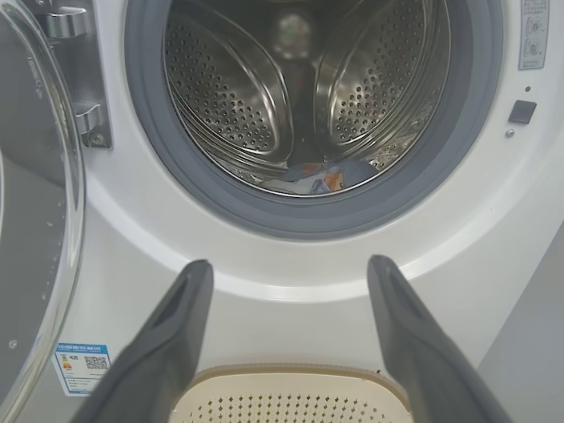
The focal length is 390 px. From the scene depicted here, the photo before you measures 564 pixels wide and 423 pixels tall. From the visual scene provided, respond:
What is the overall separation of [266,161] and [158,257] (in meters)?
0.147

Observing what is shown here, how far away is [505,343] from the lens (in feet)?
2.274

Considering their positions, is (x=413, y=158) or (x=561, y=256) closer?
(x=413, y=158)

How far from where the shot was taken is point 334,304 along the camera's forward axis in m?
0.450

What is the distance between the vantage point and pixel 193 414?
450mm

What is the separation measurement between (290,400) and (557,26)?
475mm

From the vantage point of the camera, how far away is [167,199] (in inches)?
15.15

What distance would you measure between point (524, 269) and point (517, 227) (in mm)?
66

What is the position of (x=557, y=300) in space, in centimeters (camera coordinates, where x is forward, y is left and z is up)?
(81.4, -58.8, -19.2)

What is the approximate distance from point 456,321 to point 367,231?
17.5 centimetres

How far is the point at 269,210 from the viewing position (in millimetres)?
413

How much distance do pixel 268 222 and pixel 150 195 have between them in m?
0.119

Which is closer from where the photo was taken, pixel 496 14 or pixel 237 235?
pixel 496 14

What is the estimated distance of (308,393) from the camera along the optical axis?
1.571ft

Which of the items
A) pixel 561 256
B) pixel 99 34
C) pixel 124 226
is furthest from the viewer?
pixel 561 256

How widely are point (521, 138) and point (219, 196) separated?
29.9cm

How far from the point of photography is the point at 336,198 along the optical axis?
1.391 ft

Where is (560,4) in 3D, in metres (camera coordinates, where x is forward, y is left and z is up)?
(0.300, -0.226, 0.169)

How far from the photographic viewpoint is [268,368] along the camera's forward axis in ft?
1.526

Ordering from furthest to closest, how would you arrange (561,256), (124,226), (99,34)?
1. (561,256)
2. (124,226)
3. (99,34)

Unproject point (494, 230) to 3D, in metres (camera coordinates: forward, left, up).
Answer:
(0.406, -0.223, -0.020)

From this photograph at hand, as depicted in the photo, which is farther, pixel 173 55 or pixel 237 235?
pixel 237 235

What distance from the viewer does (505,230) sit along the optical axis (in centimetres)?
40.7
